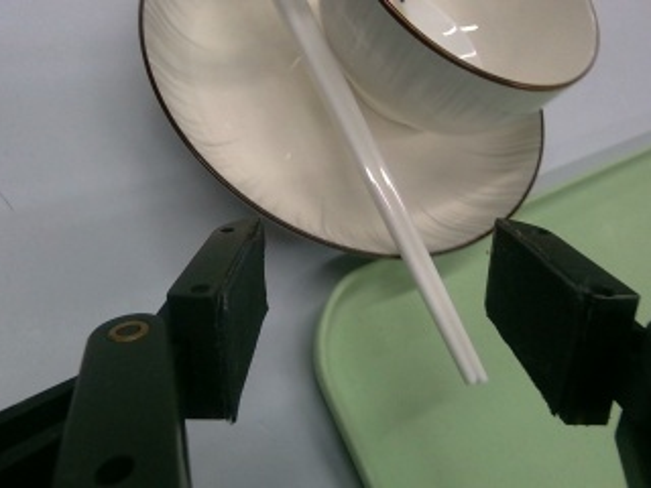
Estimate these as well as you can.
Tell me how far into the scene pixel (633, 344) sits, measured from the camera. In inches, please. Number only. 2.8
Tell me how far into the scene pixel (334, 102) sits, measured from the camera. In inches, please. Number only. 6.5
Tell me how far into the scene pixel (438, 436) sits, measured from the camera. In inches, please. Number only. 6.7
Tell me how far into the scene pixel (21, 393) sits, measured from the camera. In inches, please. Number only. 5.4
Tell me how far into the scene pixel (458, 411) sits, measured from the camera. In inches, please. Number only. 7.0
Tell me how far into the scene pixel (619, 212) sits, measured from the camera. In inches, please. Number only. 9.8
